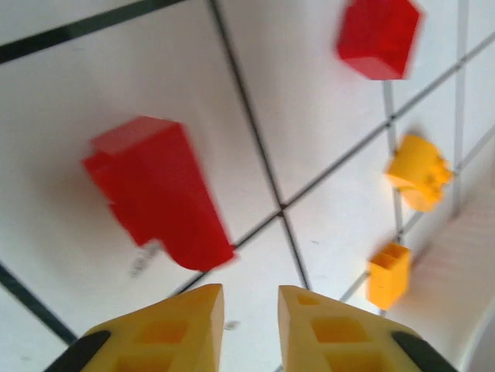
Gripper-to-small red lego at (379, 35) alignment offset, please. (Unit: m) Roughly is fine.
Answer: Centering the claw on the small red lego at (379, 35) means moving it 0.06 meters right and 0.07 meters up.
I'd like the distance from the camera to the small red lego at (379, 35). (Unit: m) Roughly is fine.
Answer: Relative to the camera, the small red lego at (379, 35) sits at a depth of 0.13 meters.
